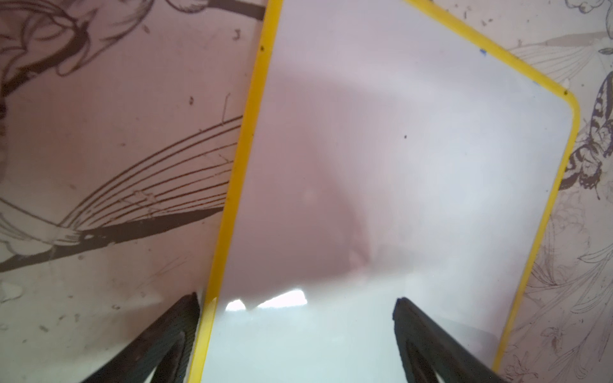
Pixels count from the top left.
the whiteboard seen at column 412, row 144 left-right relation to gripper:
right
fingers-to-whiteboard seen at column 412, row 144 vertical offset, gripper frame (inches; use signs: + is up):
+2.2
